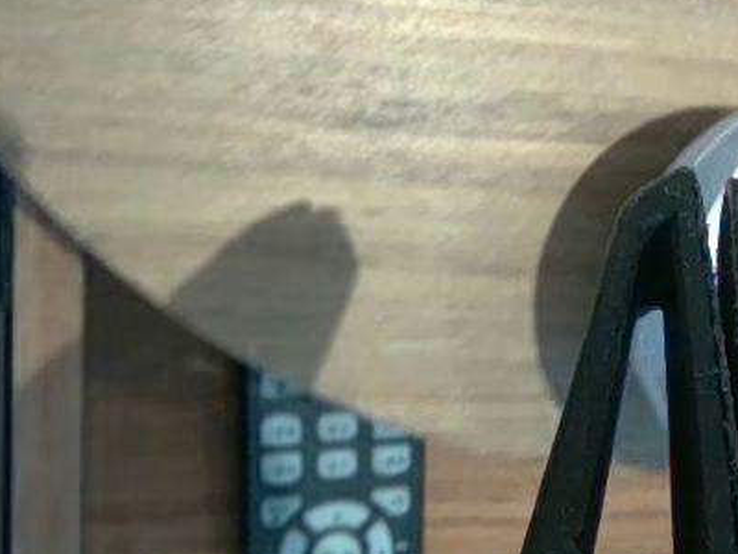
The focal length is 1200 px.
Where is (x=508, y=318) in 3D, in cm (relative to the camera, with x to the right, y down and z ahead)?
(2.9, 0.8, 24.6)

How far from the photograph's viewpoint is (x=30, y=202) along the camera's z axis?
0.836ft

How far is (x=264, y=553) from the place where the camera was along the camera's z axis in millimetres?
333

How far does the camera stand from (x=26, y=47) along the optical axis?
22.5cm

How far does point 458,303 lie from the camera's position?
0.24 meters

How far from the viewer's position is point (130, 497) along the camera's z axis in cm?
34.5

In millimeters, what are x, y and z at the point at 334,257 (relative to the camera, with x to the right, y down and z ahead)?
(-5, -4, 239)

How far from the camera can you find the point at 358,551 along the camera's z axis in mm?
337

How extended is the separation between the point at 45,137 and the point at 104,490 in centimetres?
14.3

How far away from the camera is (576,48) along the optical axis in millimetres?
241

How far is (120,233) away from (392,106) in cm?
5.5

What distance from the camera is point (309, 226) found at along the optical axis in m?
0.24

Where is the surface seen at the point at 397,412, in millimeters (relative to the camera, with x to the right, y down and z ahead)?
(7, 27, 246)

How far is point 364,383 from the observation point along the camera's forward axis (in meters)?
0.24

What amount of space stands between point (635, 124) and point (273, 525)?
0.15 meters
